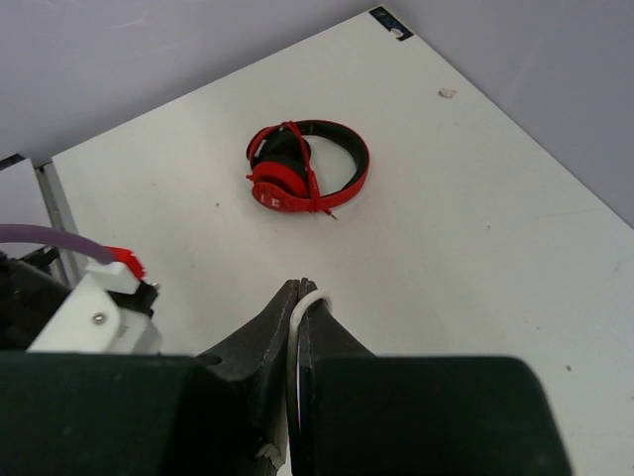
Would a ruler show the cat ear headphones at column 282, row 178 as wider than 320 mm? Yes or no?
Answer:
no
